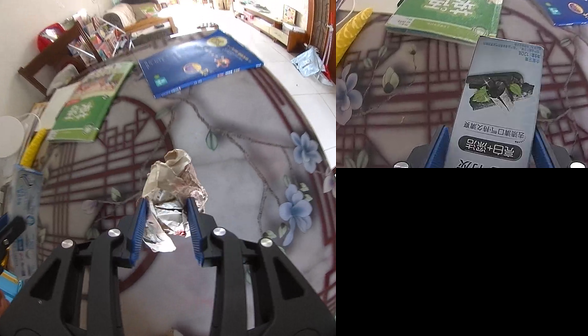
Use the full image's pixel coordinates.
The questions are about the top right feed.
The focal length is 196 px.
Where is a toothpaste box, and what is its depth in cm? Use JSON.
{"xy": [489, 138], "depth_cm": 10.8}
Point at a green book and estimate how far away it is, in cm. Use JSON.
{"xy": [454, 4], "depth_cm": 32.6}
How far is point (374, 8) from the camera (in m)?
0.311
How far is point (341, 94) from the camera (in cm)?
22.0
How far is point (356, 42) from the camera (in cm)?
27.1
